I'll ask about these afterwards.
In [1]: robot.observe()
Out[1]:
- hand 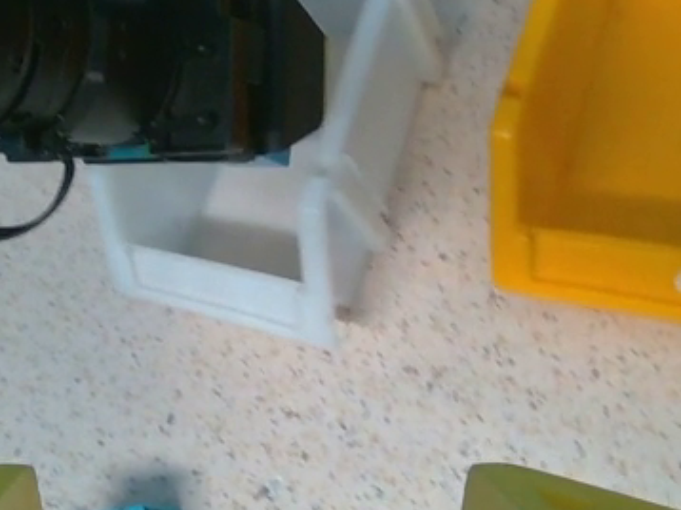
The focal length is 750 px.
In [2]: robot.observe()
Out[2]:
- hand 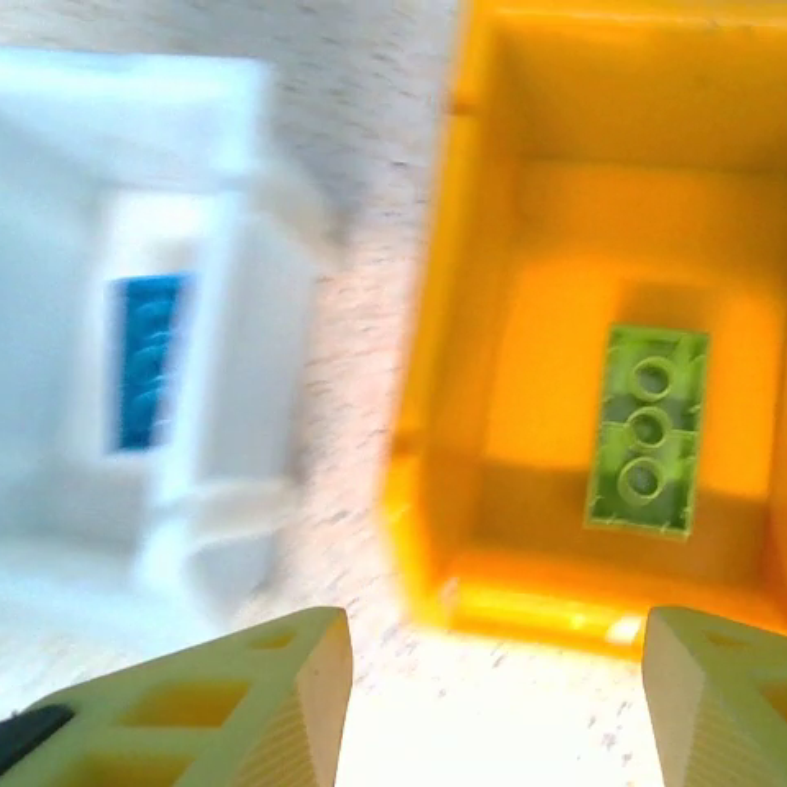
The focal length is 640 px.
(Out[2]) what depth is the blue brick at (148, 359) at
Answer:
22.9 centimeters
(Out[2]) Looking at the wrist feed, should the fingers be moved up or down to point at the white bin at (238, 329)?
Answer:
up
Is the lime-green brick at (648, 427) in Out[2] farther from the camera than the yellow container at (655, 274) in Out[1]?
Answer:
no
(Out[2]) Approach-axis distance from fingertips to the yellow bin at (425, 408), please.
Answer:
7.3 centimeters
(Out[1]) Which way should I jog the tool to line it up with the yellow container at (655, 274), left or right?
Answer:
right
